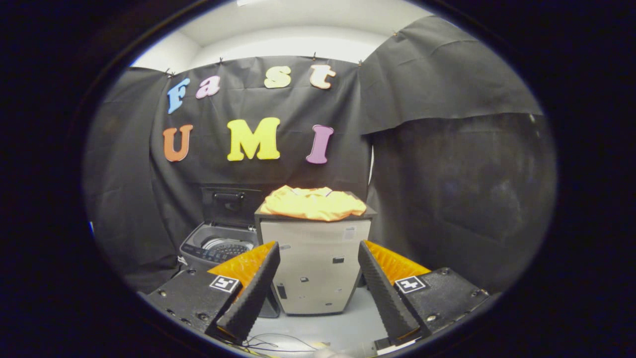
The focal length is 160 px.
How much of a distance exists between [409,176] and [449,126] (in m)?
0.357

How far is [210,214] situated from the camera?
2.165 feet

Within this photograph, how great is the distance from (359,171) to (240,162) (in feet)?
2.574

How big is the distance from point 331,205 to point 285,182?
23.96 inches

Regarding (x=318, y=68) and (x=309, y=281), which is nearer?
(x=309, y=281)

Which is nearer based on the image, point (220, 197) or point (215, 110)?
point (220, 197)

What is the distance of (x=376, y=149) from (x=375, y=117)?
23.9cm

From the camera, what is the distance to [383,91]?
27.89 inches

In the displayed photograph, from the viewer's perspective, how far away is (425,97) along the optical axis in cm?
44.2

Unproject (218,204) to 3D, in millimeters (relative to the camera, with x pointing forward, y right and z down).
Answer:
(666, -515, 137)

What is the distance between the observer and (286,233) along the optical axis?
44.6 cm

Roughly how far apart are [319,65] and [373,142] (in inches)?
31.78

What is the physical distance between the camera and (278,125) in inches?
37.33

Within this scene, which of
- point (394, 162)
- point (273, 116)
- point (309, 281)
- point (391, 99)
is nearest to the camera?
point (309, 281)

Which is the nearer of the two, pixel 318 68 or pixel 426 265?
pixel 426 265

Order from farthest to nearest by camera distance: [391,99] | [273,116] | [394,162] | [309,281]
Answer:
[273,116] > [394,162] > [391,99] > [309,281]

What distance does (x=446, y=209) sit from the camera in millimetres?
478

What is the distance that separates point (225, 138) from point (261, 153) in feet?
0.957

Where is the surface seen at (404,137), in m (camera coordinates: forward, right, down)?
(0.702, 0.412, -0.245)

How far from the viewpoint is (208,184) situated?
0.919 m

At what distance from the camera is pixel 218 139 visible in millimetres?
877

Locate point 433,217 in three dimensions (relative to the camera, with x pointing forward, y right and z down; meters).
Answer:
(0.543, 0.472, 0.178)

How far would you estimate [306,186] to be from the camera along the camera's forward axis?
106.9 cm
